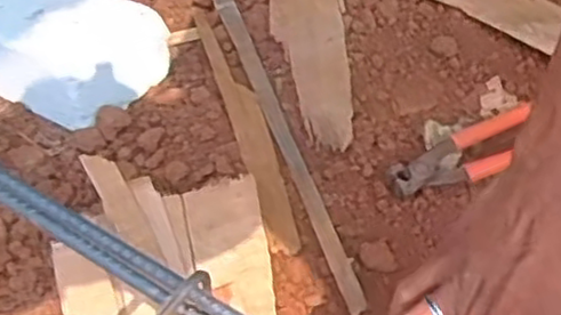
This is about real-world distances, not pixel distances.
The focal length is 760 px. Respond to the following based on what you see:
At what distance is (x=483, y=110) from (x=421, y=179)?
11.0 centimetres

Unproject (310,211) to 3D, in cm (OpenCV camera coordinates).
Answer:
(2.4, 4.3, 60.8)

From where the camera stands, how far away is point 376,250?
0.59 m

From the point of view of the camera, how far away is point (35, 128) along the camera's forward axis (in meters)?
0.68

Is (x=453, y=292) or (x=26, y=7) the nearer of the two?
(x=453, y=292)

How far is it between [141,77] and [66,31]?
0.239ft

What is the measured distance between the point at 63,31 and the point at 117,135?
103 millimetres

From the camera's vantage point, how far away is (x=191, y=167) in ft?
2.03

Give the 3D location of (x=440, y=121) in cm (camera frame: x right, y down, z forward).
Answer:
(14.4, -3.2, 67.9)

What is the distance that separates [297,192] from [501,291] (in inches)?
9.16

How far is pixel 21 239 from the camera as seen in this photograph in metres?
0.60

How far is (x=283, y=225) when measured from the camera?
1.940 ft

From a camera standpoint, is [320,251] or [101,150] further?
[101,150]

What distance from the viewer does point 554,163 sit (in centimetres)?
40.1

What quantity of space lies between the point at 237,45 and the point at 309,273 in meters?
0.27

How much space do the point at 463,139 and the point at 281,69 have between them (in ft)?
0.60

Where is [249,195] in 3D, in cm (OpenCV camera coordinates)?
(-2.2, 2.8, 55.5)

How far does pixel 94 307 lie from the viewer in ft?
1.75

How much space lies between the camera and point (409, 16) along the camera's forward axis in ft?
2.42

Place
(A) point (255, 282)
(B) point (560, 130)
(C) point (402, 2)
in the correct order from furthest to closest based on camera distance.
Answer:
(C) point (402, 2)
(A) point (255, 282)
(B) point (560, 130)

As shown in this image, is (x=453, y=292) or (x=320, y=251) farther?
(x=320, y=251)

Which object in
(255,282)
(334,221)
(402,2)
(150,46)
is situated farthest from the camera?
(402,2)

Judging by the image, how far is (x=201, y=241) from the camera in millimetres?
549
